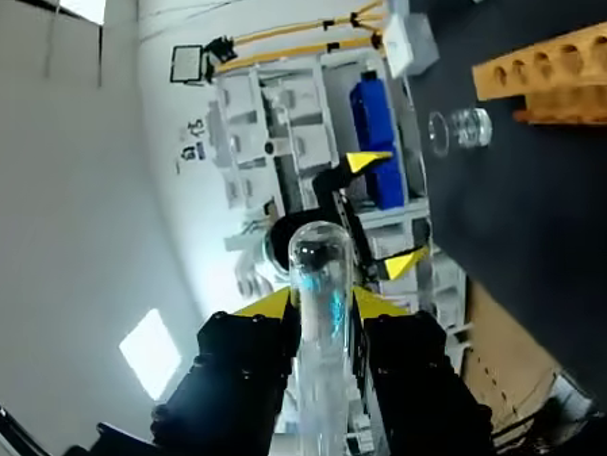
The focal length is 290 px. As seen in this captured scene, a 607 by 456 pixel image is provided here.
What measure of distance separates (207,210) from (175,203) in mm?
345

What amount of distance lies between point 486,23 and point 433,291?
213.5 cm

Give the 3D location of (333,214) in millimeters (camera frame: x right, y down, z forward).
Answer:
(34, -16, 329)

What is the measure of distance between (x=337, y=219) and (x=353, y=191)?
2101mm

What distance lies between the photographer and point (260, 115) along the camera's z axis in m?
1.73

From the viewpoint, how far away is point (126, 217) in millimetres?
2025

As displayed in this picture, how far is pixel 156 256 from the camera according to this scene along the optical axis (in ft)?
7.79

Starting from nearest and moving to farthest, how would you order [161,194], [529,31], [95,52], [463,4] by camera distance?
[529,31]
[463,4]
[95,52]
[161,194]

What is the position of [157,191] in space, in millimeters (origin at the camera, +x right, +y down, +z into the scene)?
(-1409, -306, 2481)

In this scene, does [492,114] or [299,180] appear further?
[299,180]

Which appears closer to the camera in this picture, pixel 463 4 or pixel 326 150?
pixel 463 4

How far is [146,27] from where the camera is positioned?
2.00m

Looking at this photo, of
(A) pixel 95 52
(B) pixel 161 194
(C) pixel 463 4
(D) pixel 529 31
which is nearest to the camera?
(D) pixel 529 31

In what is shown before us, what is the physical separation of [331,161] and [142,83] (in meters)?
2.02

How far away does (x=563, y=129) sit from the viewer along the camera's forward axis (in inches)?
7.42

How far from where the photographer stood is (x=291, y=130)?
166.4cm

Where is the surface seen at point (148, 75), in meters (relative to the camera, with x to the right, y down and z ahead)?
(-1.530, -1.384, 2.151)

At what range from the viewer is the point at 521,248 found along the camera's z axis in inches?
12.57

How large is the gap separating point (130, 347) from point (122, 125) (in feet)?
5.90

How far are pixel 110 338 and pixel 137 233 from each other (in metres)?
0.94

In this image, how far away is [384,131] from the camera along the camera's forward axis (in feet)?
5.44

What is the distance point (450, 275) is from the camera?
2017mm

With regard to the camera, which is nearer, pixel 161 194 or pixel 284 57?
pixel 284 57
